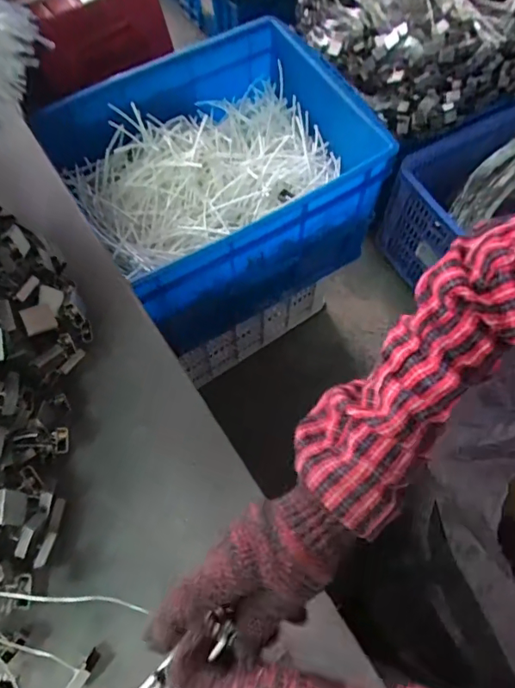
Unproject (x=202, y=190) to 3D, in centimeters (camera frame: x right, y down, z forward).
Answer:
(-10.8, -30.4, 101.6)

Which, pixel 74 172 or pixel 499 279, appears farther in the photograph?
pixel 74 172

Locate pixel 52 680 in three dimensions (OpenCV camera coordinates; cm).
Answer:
(-18.3, 30.1, 46.0)

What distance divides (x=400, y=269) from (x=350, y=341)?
263mm

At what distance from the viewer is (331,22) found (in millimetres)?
1301

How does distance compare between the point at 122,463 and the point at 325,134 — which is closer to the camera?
the point at 122,463

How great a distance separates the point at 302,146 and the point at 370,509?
0.88 meters

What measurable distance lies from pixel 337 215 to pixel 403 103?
552 millimetres

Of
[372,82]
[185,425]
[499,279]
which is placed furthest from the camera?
[372,82]

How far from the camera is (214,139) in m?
1.01

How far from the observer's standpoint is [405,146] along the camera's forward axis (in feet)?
4.31

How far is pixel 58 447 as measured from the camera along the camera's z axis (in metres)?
0.52

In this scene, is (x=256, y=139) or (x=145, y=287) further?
(x=256, y=139)

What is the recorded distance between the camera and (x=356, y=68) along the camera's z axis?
128.1 centimetres

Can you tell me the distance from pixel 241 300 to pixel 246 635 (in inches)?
31.18

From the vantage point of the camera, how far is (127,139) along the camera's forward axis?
1.01 meters

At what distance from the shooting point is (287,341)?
140.3cm

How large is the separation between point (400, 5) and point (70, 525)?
149.9cm

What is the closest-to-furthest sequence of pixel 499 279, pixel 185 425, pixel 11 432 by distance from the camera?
pixel 499 279 < pixel 11 432 < pixel 185 425

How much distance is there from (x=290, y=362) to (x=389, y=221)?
0.47m

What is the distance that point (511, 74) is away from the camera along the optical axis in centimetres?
154.4

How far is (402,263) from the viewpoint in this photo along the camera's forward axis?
1467 mm

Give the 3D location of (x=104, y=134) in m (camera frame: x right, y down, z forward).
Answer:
(-0.299, -0.410, 1.004)
